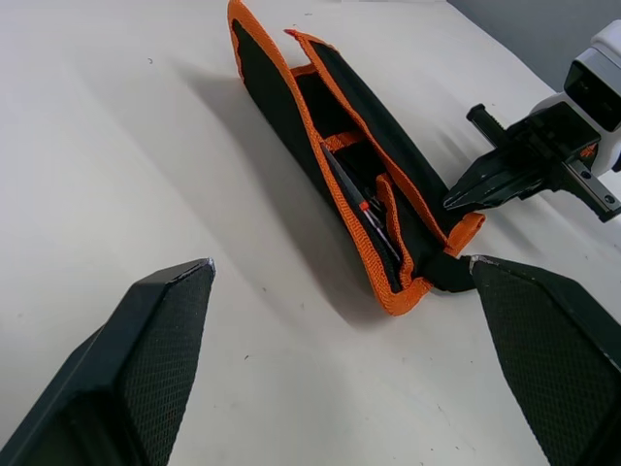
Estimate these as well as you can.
How far back from the lens is the point at [326, 283]?
A) 297 mm B) 175 mm
Answer:
B
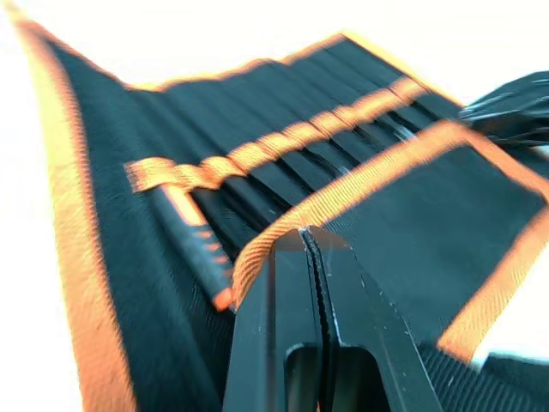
How far back from the lens is the point at [328, 148]?
A) 141 mm B) 241 mm
Answer:
A
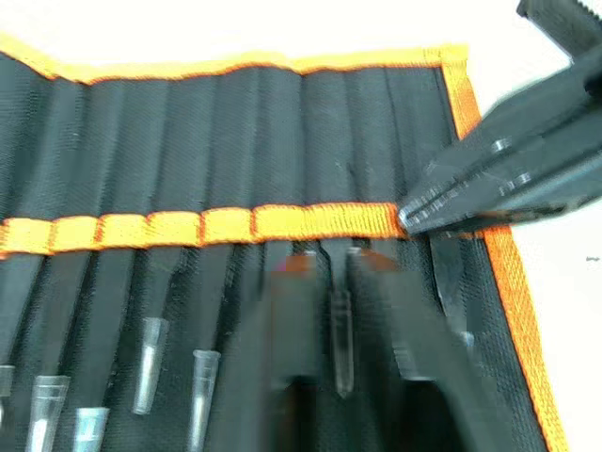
How far back from the lens is the point at [213, 120]?
A) 90 mm B) 133 mm C) 196 mm
Answer:
B
